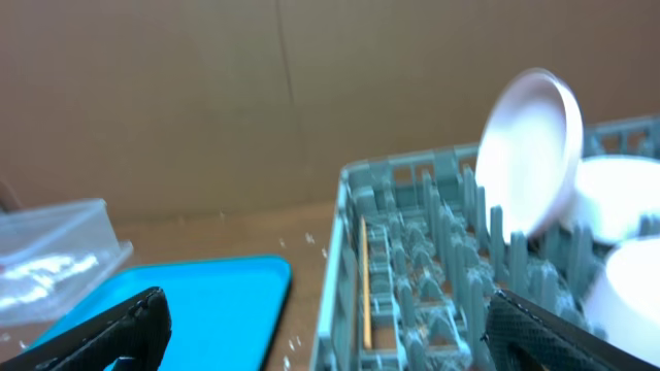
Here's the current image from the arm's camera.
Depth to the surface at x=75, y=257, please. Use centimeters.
Approx. 53.9 cm
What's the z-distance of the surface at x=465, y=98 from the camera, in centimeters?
Approx. 55.2 cm
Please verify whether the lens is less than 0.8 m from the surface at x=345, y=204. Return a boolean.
True
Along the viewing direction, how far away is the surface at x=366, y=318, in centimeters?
Approx. 32.4 cm
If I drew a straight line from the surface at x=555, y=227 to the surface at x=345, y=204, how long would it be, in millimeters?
Approx. 221 mm
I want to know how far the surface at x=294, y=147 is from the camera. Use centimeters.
Approx. 62.9 cm
